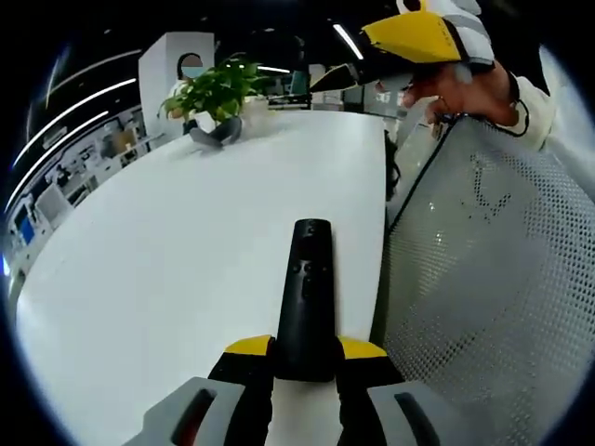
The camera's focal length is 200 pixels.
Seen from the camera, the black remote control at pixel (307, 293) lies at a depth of 12.1 centimeters.
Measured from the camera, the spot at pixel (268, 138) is 54.0 centimeters away.
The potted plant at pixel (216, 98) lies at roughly 44.5 centimeters from the camera.
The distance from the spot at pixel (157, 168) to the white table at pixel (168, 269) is 49.9 centimeters.
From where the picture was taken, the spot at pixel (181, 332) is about 12.3 centimeters away.
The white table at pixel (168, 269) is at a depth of 17.1 centimeters.
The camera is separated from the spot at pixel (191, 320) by 13.2 centimeters.
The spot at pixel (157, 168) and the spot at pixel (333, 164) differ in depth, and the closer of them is the spot at pixel (333, 164).
